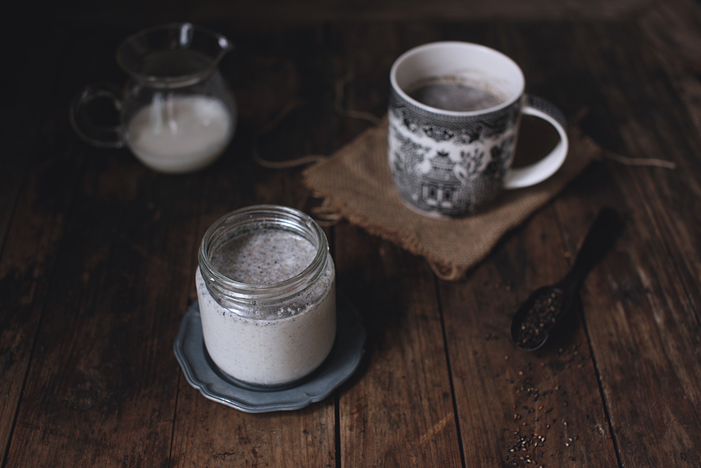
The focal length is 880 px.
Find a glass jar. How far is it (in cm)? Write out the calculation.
Location: (270, 307)
Endpoints: (261, 205), (272, 387)
Span in the image = √((272 − 261)² + (387 − 205)²) = 182 px
Real span ≈ 9.7 cm
Depth = focal length × real span / span in the image = 880 × 9.7 / 182 = 46.9 cm
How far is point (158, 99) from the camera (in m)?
0.59
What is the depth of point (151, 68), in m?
0.59
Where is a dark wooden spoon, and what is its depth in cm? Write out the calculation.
Location: (564, 287)
Endpoints: (518, 347), (618, 213)
Span in the image = √((618 − 518)² + (347 − 213)²) = 167 px
Real span ≈ 10.3 cm
Depth = focal length × real span / span in the image = 880 × 10.3 / 167 = 54.3 cm
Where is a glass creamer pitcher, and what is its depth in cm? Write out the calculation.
Location: (165, 99)
Endpoints: (98, 146), (230, 45)
Span in the image = √((230 − 98)² + (146 − 45)²) = 166 px
Real span ≈ 11.3 cm
Depth = focal length × real span / span in the image = 880 × 11.3 / 166 = 59.9 cm
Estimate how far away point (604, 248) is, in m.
0.57
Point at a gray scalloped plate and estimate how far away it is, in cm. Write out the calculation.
Location: (275, 398)
Endpoints: (183, 372), (359, 361)
Span in the image = √((359 − 183)² + (372 − 361)²) = 176 px
Real span ≈ 9.9 cm
Depth = focal length × real span / span in the image = 880 × 9.9 / 176 = 49.5 cm
